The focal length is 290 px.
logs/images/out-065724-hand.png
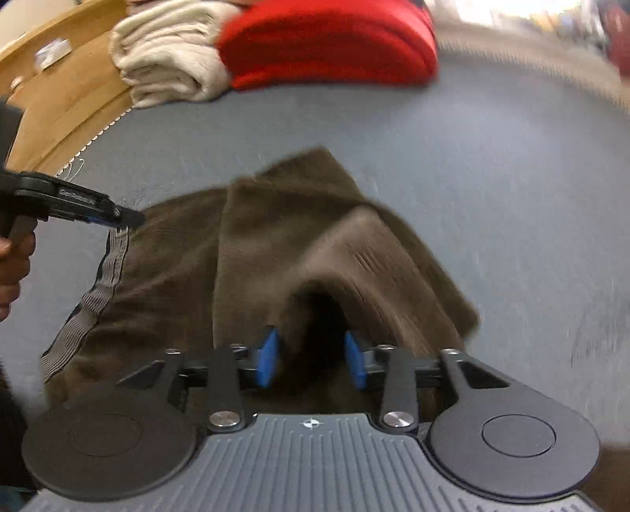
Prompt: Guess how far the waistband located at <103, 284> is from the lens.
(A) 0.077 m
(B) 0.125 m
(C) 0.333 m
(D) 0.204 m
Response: (C) 0.333 m

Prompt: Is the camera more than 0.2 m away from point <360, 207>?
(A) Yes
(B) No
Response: (A) Yes

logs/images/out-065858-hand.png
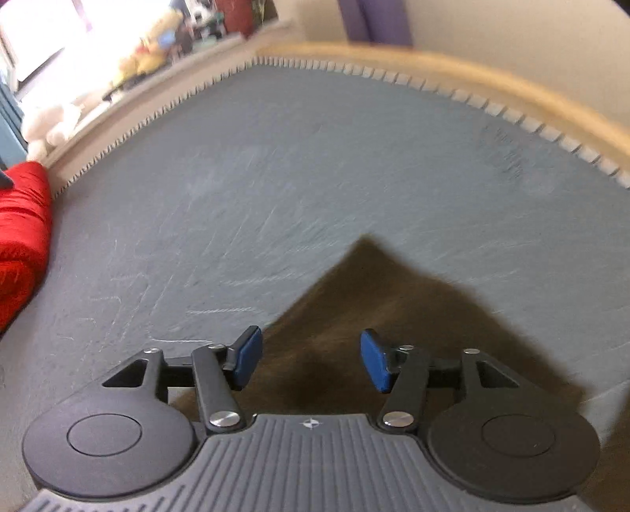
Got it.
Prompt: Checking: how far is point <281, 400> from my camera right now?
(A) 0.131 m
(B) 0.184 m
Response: (B) 0.184 m

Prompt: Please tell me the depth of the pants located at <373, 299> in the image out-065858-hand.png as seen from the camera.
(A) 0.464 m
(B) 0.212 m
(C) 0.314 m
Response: (B) 0.212 m

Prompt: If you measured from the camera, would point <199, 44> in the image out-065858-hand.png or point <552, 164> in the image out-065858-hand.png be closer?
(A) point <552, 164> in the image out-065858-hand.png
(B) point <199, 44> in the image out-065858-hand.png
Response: (A) point <552, 164> in the image out-065858-hand.png

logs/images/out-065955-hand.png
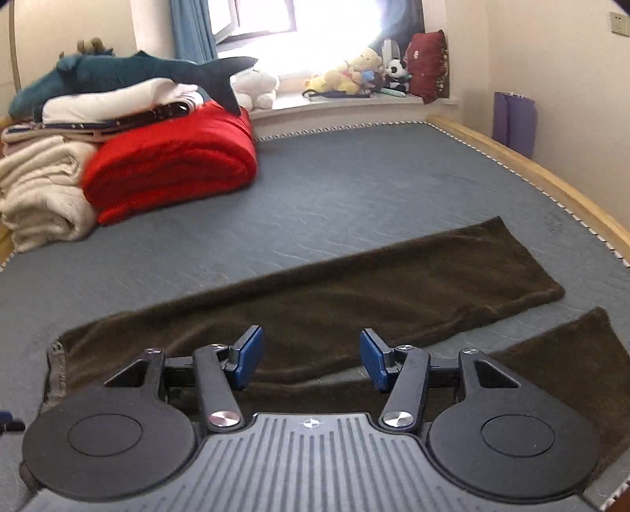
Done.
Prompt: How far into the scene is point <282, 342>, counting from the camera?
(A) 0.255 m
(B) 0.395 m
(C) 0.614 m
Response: (B) 0.395 m

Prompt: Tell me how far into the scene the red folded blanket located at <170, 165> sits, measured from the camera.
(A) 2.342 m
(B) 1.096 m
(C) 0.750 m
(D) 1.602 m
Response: (C) 0.750 m

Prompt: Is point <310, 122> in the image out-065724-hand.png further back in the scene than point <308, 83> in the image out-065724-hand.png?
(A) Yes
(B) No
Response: (B) No

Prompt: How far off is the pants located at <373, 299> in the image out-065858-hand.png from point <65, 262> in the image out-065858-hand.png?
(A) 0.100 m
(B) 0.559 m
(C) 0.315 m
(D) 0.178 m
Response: (B) 0.559 m

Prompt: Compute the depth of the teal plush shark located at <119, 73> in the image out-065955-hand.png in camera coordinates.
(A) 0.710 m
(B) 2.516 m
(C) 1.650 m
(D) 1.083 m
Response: (A) 0.710 m

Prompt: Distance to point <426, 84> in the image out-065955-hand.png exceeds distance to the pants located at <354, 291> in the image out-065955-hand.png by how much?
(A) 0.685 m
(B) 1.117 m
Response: (A) 0.685 m

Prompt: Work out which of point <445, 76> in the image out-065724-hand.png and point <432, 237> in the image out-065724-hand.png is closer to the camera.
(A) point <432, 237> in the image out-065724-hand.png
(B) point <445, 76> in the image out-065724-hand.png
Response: (A) point <432, 237> in the image out-065724-hand.png

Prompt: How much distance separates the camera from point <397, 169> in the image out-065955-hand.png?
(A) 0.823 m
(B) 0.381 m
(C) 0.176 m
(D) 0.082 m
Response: (A) 0.823 m

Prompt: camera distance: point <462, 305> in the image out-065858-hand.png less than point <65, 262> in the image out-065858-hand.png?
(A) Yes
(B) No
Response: (A) Yes

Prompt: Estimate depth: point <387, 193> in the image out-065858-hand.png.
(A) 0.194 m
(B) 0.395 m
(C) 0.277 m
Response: (C) 0.277 m

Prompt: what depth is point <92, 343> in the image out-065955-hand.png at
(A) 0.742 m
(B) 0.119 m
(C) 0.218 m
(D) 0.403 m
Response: (D) 0.403 m

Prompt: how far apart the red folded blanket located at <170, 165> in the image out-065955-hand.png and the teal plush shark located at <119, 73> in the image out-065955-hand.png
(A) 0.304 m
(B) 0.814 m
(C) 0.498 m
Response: (C) 0.498 m

